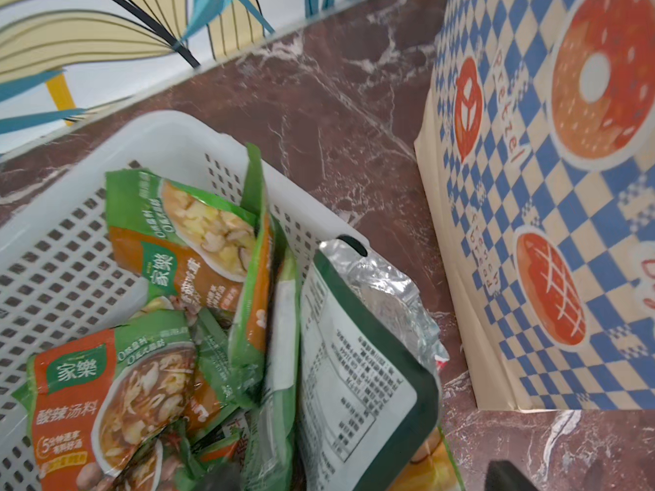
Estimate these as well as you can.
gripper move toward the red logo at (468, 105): Right by 62 millimeters, up by 90 millimeters and forward by 154 millimeters.
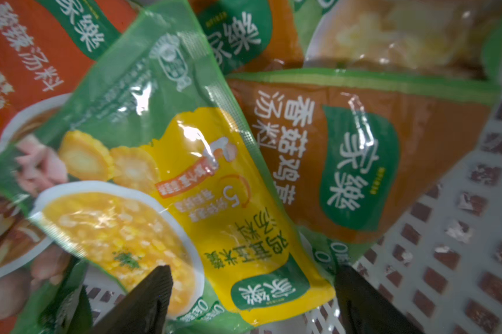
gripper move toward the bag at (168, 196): Left by 39 millimeters, up by 36 millimeters and forward by 11 millimeters.
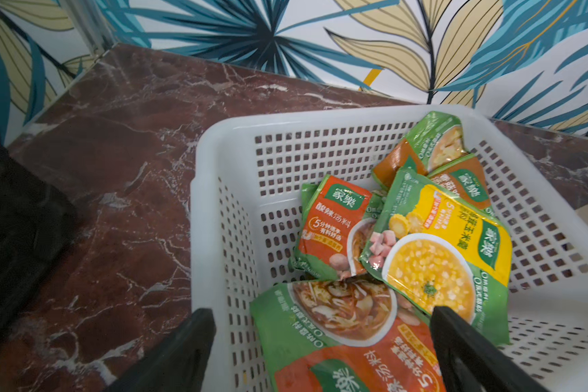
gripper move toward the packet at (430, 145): Right by 135 millimeters, up by 1 millimeter and forward by 215 millimeters.
